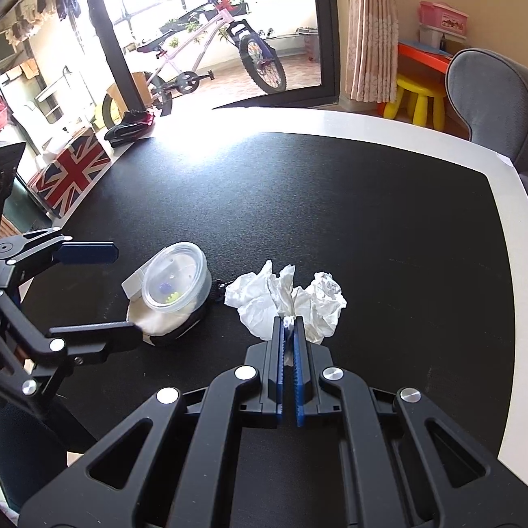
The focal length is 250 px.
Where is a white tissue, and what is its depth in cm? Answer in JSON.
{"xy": [264, 295], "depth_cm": 14.3}
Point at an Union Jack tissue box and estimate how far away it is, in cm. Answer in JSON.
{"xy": [83, 158], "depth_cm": 33.1}
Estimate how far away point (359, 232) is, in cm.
22.4
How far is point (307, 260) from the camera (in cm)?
21.4
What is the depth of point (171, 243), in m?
0.246
